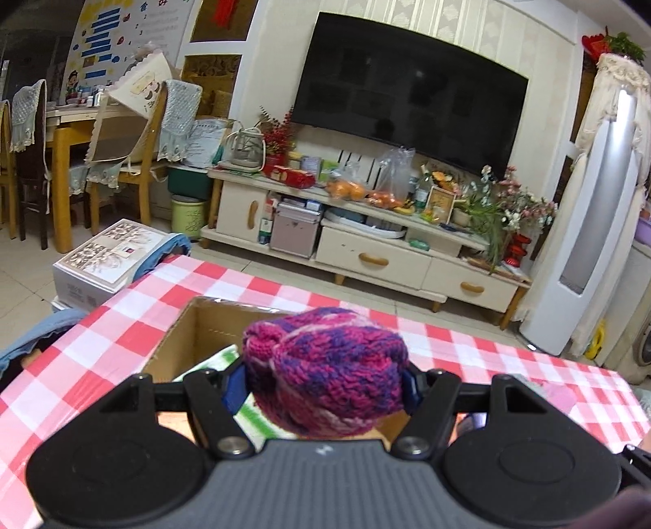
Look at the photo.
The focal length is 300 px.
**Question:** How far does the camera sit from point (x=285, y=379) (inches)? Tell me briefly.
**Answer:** 4.3 inches, roughly.

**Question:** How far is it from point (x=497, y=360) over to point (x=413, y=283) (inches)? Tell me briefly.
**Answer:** Roughly 37.5 inches.

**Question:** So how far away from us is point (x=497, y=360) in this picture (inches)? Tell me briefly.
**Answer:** 18.6 inches or so.

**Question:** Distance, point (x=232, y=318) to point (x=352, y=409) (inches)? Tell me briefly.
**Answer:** Roughly 7.9 inches in a straight line.

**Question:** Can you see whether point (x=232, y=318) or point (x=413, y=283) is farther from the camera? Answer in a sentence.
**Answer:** It would be point (x=413, y=283).

